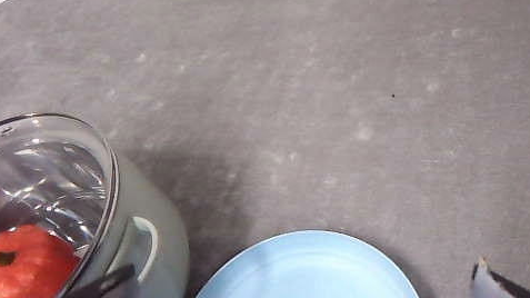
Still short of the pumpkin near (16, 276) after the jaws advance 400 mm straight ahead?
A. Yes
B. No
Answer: B
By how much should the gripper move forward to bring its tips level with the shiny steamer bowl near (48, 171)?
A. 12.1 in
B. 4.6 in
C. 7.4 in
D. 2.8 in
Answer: A
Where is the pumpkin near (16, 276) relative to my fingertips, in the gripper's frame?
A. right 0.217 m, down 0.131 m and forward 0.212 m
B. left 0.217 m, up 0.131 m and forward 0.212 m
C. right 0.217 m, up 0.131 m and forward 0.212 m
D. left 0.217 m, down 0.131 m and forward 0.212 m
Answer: D
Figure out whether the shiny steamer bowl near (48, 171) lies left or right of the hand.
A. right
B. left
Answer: B
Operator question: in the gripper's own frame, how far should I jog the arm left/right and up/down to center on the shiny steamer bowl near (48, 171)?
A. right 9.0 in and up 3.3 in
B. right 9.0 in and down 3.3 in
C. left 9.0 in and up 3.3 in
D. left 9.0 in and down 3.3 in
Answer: D
